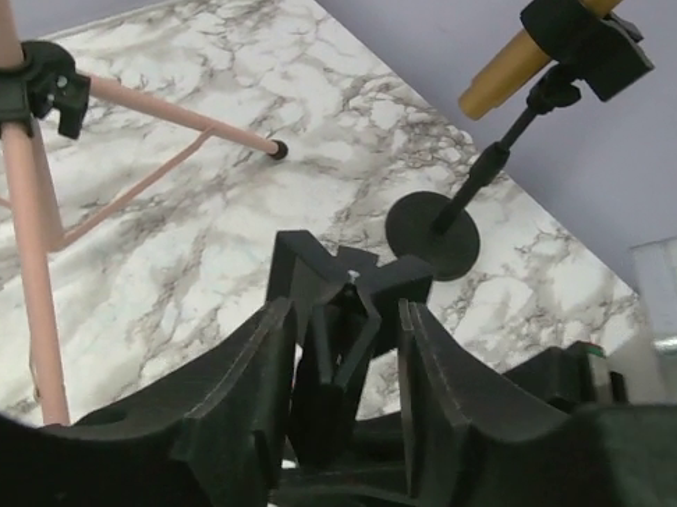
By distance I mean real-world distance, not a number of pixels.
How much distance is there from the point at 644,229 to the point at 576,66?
1.126 feet

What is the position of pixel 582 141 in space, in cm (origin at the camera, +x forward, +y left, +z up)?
(63.9, -29.5, 13.5)

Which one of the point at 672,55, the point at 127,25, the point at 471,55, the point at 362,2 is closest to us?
the point at 672,55

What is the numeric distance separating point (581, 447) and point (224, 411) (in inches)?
2.29

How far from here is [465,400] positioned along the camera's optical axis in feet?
0.265

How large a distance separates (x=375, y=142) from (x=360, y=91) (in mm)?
86

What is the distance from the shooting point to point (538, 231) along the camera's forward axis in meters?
0.660

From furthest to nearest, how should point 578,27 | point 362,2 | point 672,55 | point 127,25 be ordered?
point 362,2, point 127,25, point 672,55, point 578,27

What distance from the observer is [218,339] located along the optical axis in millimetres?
479

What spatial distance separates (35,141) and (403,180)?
0.412 meters

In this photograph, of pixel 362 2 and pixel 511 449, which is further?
pixel 362 2

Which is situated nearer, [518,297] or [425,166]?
[518,297]

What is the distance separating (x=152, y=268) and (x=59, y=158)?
0.474 feet

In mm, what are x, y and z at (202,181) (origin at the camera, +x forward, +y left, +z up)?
(557, 136, 72)

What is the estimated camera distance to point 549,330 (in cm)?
58.8

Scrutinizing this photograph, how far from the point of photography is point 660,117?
1.850 feet

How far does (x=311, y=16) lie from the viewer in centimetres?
74.7

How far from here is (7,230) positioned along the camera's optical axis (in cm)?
47.6

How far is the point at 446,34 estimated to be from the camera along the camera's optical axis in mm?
693

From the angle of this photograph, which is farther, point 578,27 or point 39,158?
point 578,27

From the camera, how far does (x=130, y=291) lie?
18.86 inches

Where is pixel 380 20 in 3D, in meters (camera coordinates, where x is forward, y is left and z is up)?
(0.752, -0.060, 0.325)

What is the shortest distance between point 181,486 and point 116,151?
538 mm
